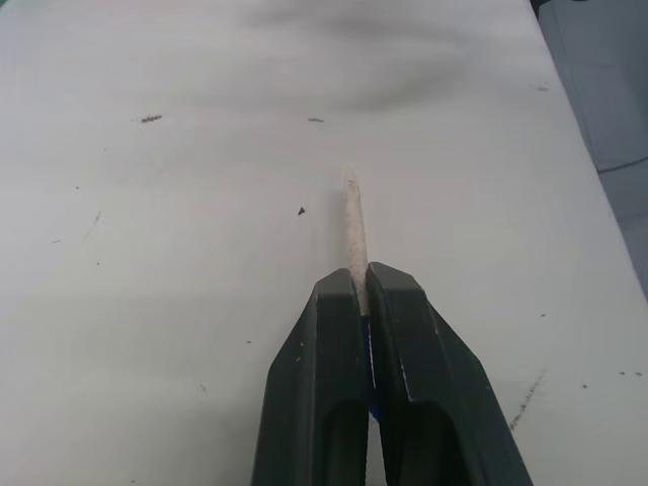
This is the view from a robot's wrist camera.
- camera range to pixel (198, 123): 6 inches.
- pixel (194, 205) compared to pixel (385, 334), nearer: Pixel (385, 334).
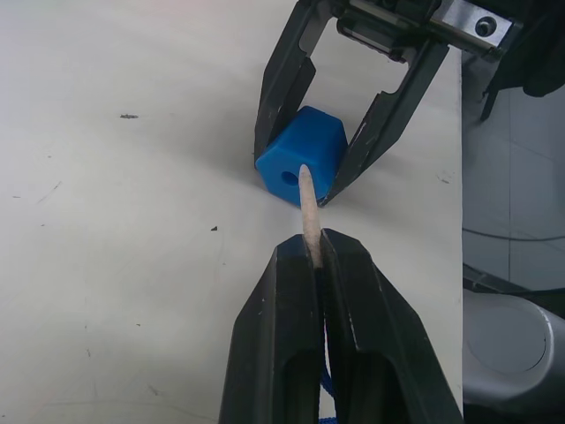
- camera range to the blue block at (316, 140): 6 inches.
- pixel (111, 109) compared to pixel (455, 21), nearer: Pixel (455, 21).
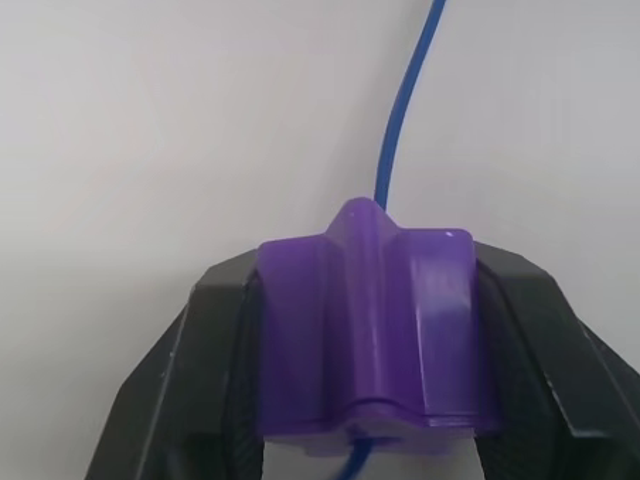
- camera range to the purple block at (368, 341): 3 inches.
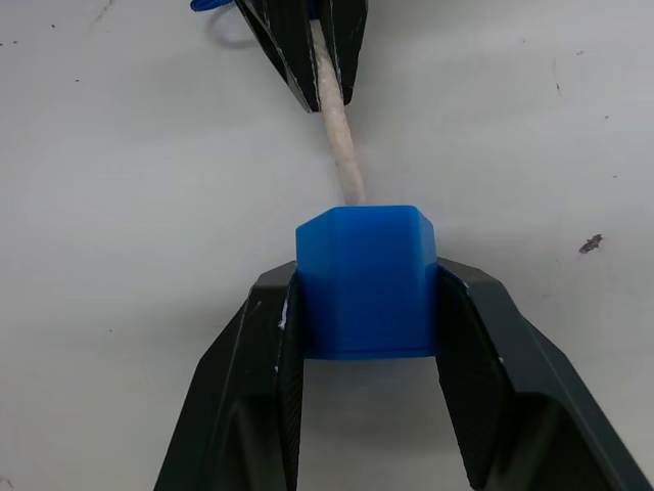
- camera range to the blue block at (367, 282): 3 inches.
